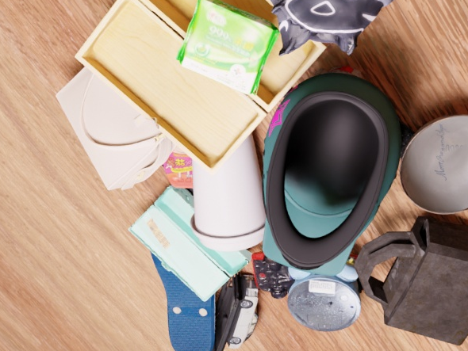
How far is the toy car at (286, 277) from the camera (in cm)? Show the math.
Opposite edges: (253, 274), (356, 275)
True size ≈ 17.2 cm
Size in the image = √((356 - 253)² + (275 - 274)²) = 103 px
Focal length ≈ 730 px
Depth = focal length × true size / size in the image = 730 × 17.2 / 103 = 121.9 cm
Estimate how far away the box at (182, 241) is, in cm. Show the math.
Opposite edges: (150, 206), (227, 281)
True size ≈ 18.4 cm
Size in the image = √((227 - 150)² + (281 - 206)²) = 107 px
Depth = focal length × true size / size in the image = 730 × 18.4 / 107 = 125.5 cm
